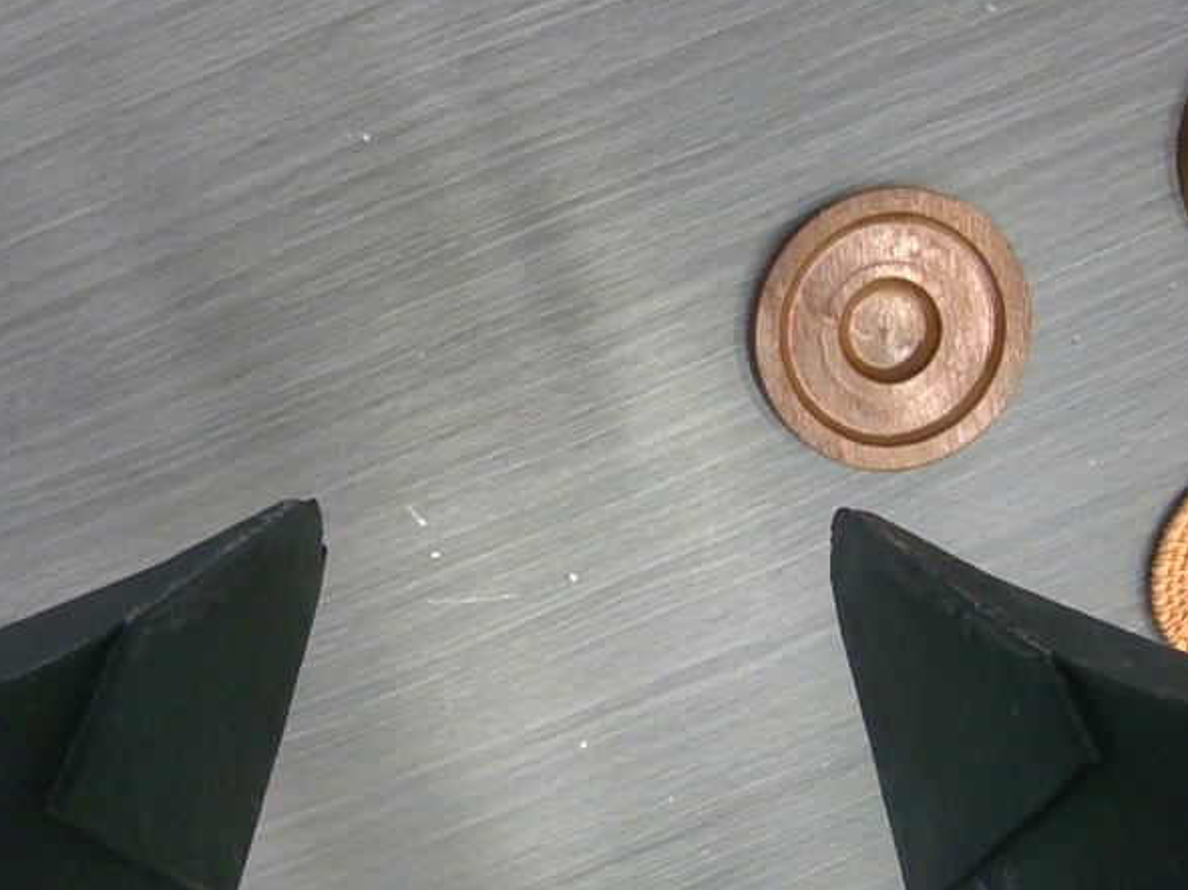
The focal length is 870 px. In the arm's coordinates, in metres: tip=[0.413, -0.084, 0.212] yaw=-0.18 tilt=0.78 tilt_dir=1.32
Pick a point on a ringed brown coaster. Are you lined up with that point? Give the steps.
Ringed brown coaster: at (893, 314)
Going straight down, the gripper lands at: (551, 413)
Offset right in the picture ≈ 0.132 m
Offset up in the picture ≈ 0.038 m
Picture right, in the arm's axes = (cos(yaw), sin(yaw)) = (cos(-0.18), sin(-0.18)) = (0.984, -0.179)
Picture up, in the arm's axes = (-sin(yaw), cos(yaw)) = (0.179, 0.984)
Move = offset right · picture right + offset up · picture up = 0.132 · (0.984, -0.179) + 0.038 · (0.179, 0.984) = (0.137, 0.014) m
New position = tip + move = (0.413, -0.084) + (0.137, 0.014) = (0.550, -0.070) m
Distance to move = √(0.137² + 0.014²) = 0.138 m
Lined up (within 0.02 m)? 0.138 ≥ 0.02, so no
